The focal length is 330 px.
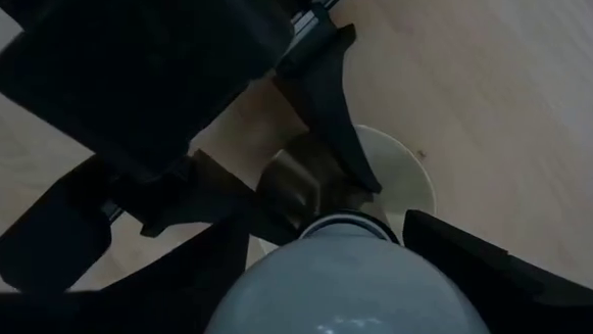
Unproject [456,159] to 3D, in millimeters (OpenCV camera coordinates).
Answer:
(89, -4, 184)

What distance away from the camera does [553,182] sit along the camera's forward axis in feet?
0.595

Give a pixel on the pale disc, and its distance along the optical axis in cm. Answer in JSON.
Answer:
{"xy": [404, 177], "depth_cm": 18.8}

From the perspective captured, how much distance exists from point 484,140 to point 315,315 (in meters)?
0.166

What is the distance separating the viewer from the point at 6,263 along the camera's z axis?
0.105 metres

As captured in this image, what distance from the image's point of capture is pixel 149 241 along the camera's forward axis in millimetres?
209

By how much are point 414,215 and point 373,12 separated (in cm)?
12.4

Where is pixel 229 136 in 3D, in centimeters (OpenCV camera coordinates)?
(-4.0, -1.8, 19.5)

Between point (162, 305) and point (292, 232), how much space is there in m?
0.089

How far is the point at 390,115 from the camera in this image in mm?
184

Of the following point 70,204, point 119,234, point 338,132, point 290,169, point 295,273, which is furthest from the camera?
point 119,234

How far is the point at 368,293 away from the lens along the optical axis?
0.057m

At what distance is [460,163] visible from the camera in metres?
0.185

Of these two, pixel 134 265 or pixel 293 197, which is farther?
pixel 134 265

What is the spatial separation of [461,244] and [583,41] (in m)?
0.165

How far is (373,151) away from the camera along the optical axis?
0.612ft

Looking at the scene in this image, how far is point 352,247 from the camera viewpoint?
0.212 ft

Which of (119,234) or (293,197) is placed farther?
(119,234)
